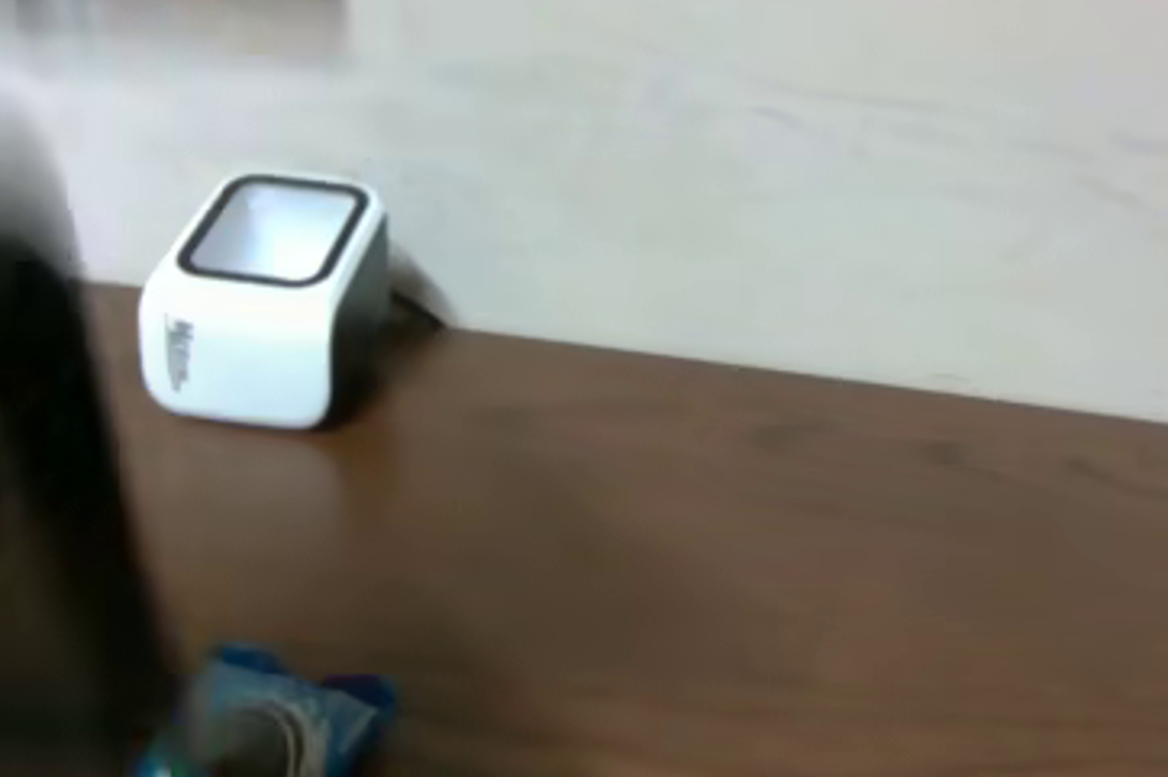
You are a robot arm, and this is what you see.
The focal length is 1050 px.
Query: Suppose a toy car drives from the scanner straight to the photo's left side. Does it have to cross the middle of the photo? Format: JSON
Result: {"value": "no"}
Query: Compared with the right side of the image, does the left side show more or less of the scanner? Format: JSON
Result: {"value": "more"}
Query: If you crop this photo a little at a time from the bottom edge, which of the blue packet @ x=266, y=756 or the scanner gets cut off first? Format: JSON
Result: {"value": "the blue packet"}
Query: If the camera may only move in a straight line, which of the blue packet @ x=266, y=756 or the scanner is the longer trip to bump? Format: JSON
Result: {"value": "the scanner"}
